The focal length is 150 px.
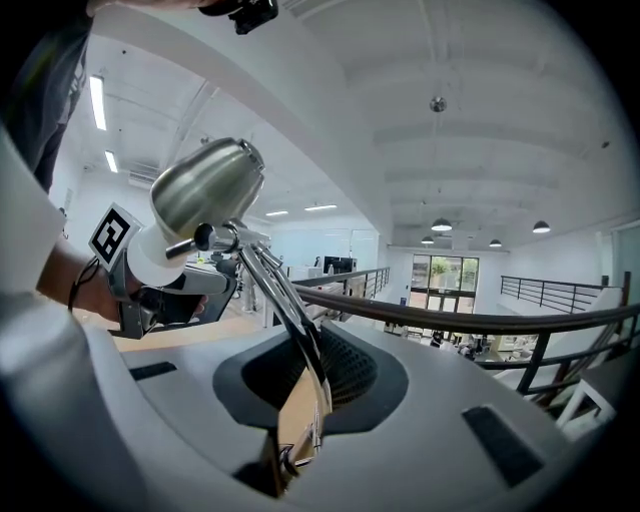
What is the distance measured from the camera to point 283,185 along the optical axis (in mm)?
5024

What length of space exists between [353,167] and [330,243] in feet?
11.885

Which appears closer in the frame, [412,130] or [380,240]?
[412,130]

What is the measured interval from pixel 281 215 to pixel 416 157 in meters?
5.040

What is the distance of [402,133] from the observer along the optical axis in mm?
2243

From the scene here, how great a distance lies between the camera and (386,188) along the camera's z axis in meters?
4.334

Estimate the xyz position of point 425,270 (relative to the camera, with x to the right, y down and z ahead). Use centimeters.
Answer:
(474.5, 65.3, 605.2)

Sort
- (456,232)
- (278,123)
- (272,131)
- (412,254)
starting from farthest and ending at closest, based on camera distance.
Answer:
(412,254)
(456,232)
(272,131)
(278,123)

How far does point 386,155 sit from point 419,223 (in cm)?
427.4

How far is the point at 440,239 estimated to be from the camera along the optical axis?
17.799 ft

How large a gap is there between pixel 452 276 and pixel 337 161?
6.960m

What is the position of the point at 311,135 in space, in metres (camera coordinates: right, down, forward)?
(-0.063, -0.975, 1.032)

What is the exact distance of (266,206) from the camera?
6.141 metres

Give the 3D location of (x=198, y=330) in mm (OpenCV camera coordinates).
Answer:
(-654, 406, 644)

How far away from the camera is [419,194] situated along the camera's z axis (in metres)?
4.265

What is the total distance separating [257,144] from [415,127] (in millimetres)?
3350

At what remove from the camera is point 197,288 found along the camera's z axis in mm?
153

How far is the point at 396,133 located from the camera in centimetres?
228.0

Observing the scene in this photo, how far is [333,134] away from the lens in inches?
51.91

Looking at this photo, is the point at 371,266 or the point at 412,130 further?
the point at 371,266

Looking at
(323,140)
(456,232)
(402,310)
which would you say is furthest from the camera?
(456,232)

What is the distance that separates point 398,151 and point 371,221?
176.2 centimetres

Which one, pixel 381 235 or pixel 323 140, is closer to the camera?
pixel 323 140
